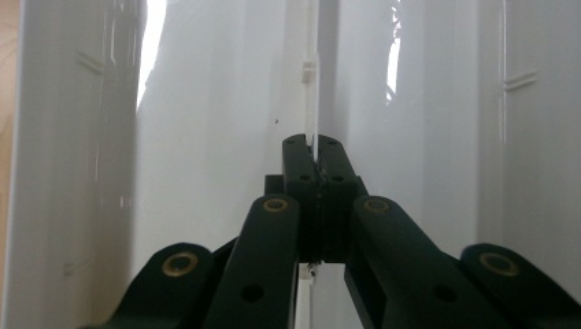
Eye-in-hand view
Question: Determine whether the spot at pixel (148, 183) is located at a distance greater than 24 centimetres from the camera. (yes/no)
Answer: No.

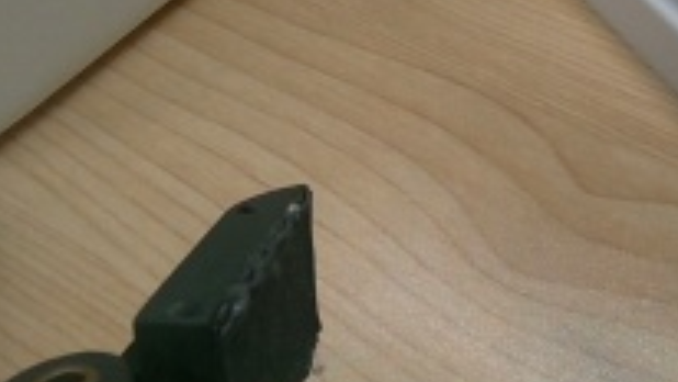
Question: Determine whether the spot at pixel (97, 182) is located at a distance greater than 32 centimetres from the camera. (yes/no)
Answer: No.

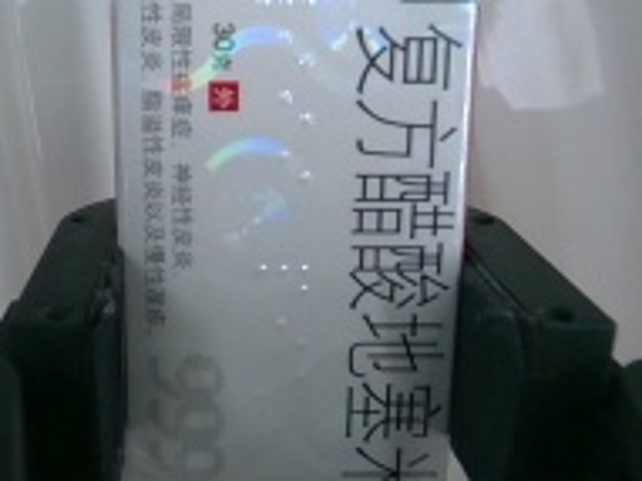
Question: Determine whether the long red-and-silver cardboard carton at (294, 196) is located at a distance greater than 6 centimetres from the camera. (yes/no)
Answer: Yes.

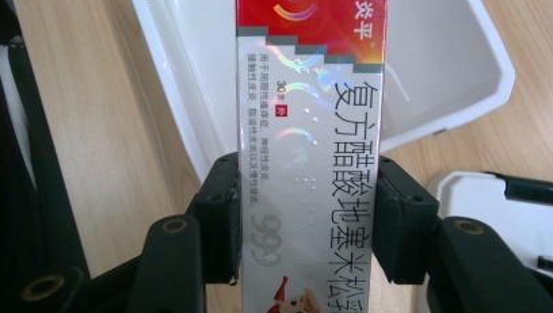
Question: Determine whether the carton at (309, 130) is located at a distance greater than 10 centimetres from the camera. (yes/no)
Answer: No.

